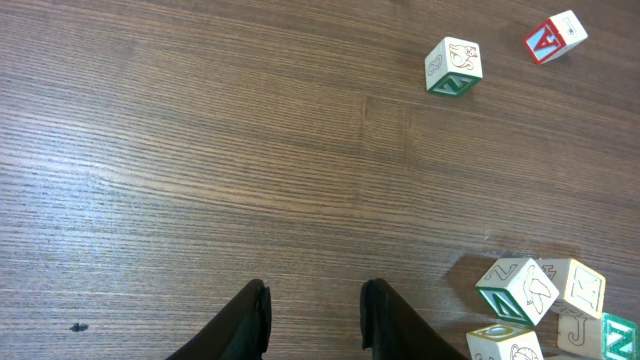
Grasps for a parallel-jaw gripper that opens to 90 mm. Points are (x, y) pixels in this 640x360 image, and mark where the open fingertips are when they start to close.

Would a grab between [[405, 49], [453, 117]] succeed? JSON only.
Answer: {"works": false, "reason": "slips"}

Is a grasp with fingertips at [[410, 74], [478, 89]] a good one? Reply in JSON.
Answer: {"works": true}

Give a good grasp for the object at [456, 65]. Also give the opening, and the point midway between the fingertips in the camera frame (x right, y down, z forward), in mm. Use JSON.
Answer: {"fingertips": [[422, 42], [468, 108]], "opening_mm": 66, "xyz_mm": [100, -86, 260]}

